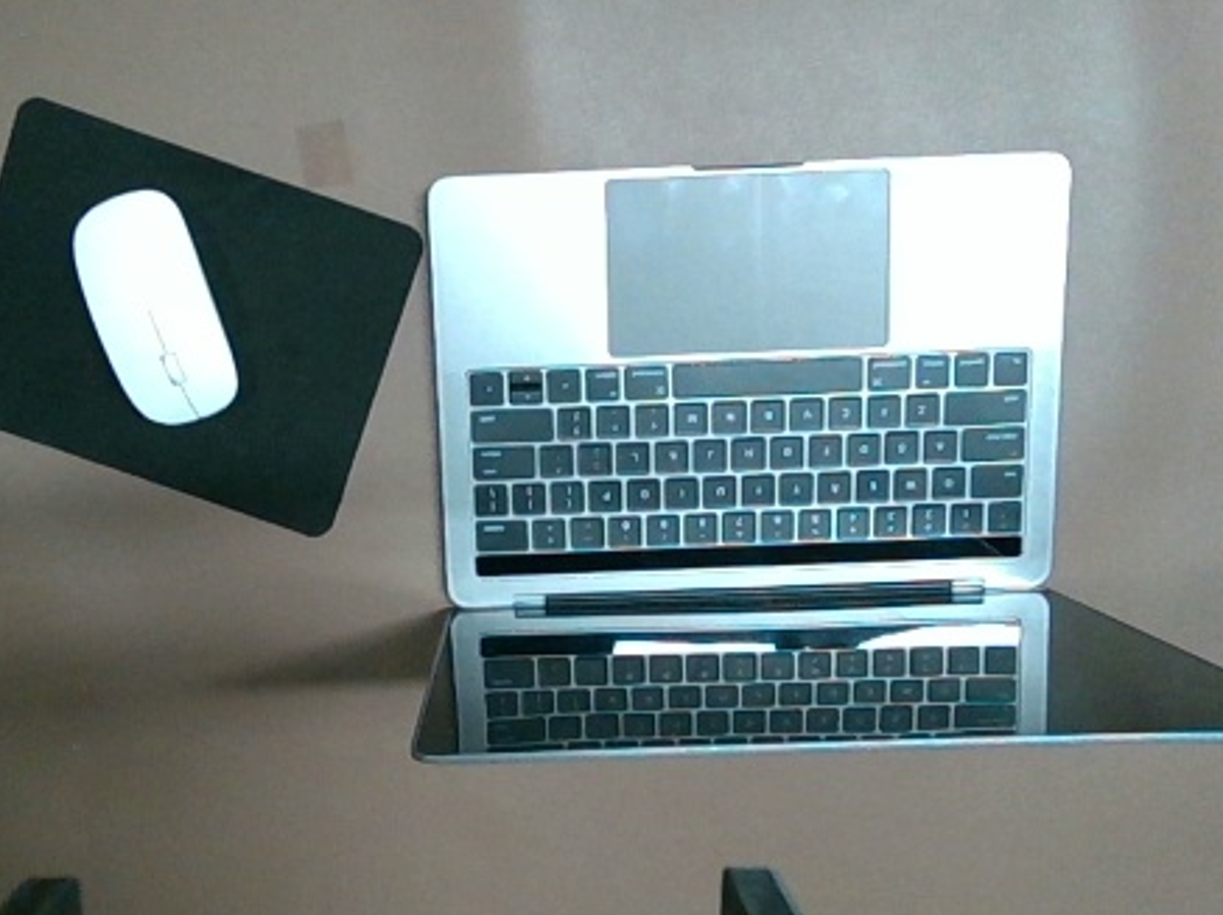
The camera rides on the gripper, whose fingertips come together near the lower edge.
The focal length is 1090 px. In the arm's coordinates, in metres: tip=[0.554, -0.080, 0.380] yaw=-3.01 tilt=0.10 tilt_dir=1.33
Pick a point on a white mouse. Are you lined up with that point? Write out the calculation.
White mouse: pixel (152, 309)
Spot straight below the gripper: (484, 472)
Error right in the picture ≈ -0.154 m
Error up in the picture ≈ 0.083 m
Picture right, in the arm's axes = (cos(yaw), sin(yaw)) = (cos(-3.01), sin(-3.01)) = (-0.991, -0.131)
Picture up, in the arm's axes = (-sin(yaw), cos(yaw)) = (0.131, -0.991)
Move = error right × picture right + error up × picture up = -0.154 × (-0.991, -0.131) + 0.083 × (0.131, -0.991) = (0.163, -0.062) m
Target = tip + move = (0.554, -0.080) + (0.163, -0.062) = (0.717, -0.142) m
Length of the move = √(0.163² + (-0.062)²) = 0.174 m
Lined up (within 0.02 m)? 0.174 ≥ 0.02, so no
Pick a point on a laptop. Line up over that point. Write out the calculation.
Laptop: pixel (751, 398)
Spot straight below the gripper: (484, 472)
Error right in the picture ≈ 0.131 m
Error up in the picture ≈ 0.034 m
Picture right, in the arm's axes = (cos(yaw), sin(yaw)) = (cos(-3.01), sin(-3.01)) = (-0.991, -0.131)
Picture up, in the arm's axes = (-sin(yaw), cos(yaw)) = (0.131, -0.991)
Move = error right × picture right + error up × picture up = 0.131 × (-0.991, -0.131) + 0.034 × (0.131, -0.991) = (-0.125, -0.051) m
Target = tip + move = (0.554, -0.080) + (-0.125, -0.051) = (0.429, -0.131) m
Length of the move = √((-0.125)² + (-0.051)²) = 0.135 m
Lined up before moving (within 0.02 m)? 0.135 ≥ 0.02, so no
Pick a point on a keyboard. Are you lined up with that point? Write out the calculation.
Keyboard: pixel (687, 463)
Spot straight below the gripper: (484, 472)
Error right in the picture ≈ 0.099 m
Error up in the picture ≈ 0.003 m
Picture right, in the arm's axes = (cos(yaw), sin(yaw)) = (cos(-3.01), sin(-3.01)) = (-0.991, -0.131)
Picture up, in the arm's axes = (-sin(yaw), cos(yaw)) = (0.131, -0.991)
Move = error right × picture right + error up × picture up = 0.099 × (-0.991, -0.131) + 0.003 × (0.131, -0.991) = (-0.098, -0.016) m
Target = tip + move = (0.554, -0.080) + (-0.098, -0.016) = (0.456, -0.096) m
Length of the move = √((-0.098)² + (-0.016)²) = 0.099 m
Lined up (within 0.02 m)? 0.099 ≥ 0.02, so no
